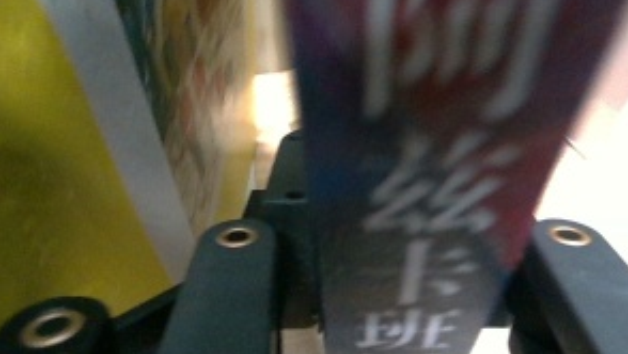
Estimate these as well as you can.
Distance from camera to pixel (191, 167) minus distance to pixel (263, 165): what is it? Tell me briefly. Looks like -0.092 m.
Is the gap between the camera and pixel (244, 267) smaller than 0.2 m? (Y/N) Y
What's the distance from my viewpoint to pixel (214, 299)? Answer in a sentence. I'd estimate 0.061 m.
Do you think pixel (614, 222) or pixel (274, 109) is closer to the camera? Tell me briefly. Pixel (614, 222).
